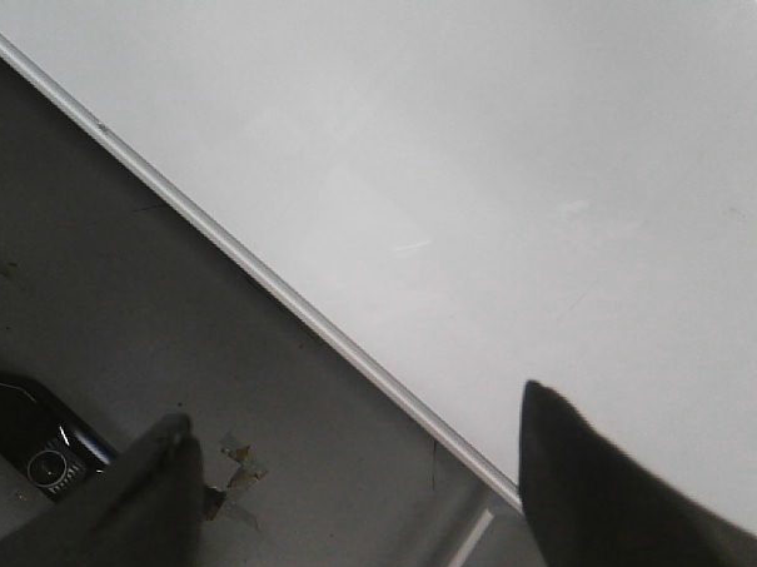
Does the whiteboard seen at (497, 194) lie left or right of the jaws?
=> right
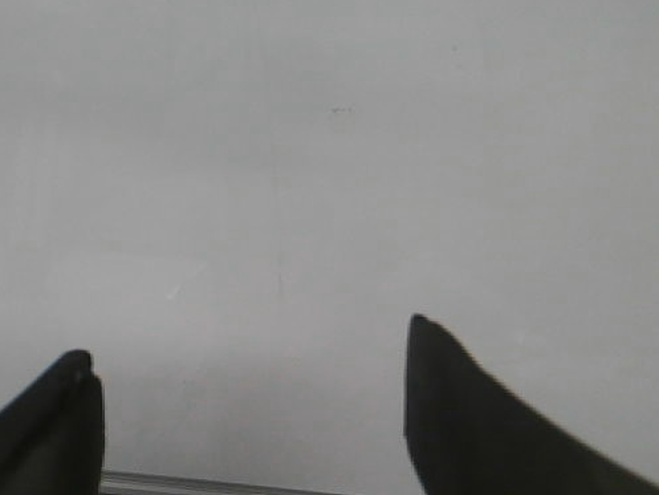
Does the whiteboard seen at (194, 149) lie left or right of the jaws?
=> left
